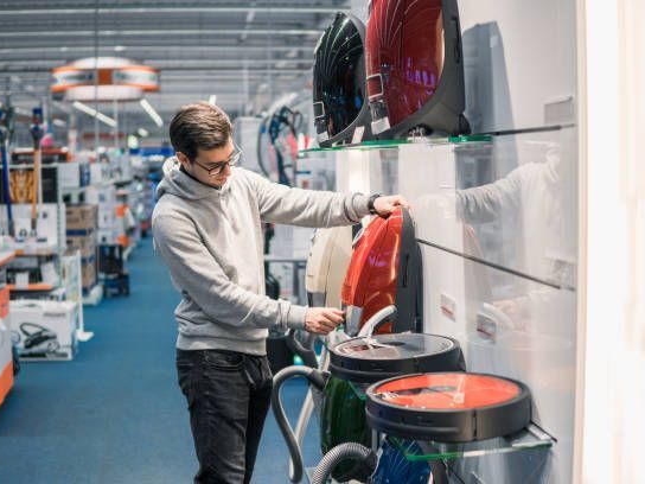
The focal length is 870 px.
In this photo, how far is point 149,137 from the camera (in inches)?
1779

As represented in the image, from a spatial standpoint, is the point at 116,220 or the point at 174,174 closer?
the point at 174,174

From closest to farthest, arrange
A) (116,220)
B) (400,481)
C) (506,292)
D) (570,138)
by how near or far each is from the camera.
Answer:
(570,138), (506,292), (400,481), (116,220)

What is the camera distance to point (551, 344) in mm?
1859

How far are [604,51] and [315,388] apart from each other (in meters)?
2.31

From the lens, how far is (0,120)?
8.05m

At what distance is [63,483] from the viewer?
14.7ft

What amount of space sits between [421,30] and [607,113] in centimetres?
81

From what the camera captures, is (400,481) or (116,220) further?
(116,220)

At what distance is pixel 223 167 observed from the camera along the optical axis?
104 inches

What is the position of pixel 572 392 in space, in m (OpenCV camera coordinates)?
(0.51, 0.31, 1.77)

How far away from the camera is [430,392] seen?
79.5 inches

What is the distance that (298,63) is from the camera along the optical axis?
21.3 m

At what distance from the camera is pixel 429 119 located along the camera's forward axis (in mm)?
2159

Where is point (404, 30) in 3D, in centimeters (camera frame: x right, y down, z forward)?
(21, -54, 221)

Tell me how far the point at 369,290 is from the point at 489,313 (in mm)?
532

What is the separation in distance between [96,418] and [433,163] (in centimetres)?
378

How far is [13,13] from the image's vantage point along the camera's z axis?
13.5 meters

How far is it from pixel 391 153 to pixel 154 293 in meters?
8.92

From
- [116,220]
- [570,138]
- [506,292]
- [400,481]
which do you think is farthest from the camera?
[116,220]

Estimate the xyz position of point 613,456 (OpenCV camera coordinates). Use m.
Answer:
(0.51, 0.37, 1.51)

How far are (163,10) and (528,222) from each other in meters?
11.9

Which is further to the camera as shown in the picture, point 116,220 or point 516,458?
point 116,220
